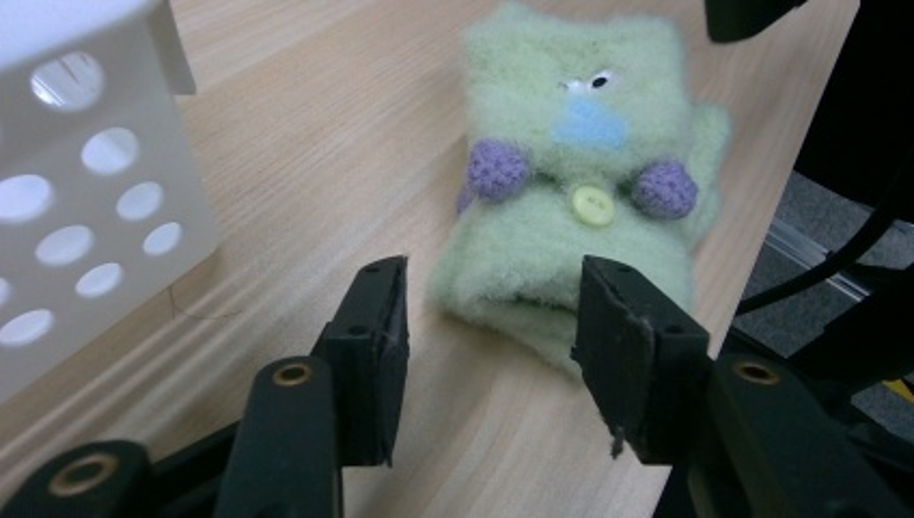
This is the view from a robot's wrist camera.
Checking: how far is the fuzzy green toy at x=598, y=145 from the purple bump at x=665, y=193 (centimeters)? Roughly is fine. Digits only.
2
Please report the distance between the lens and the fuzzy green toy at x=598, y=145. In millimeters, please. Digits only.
126
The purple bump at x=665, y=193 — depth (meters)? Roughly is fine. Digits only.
0.12
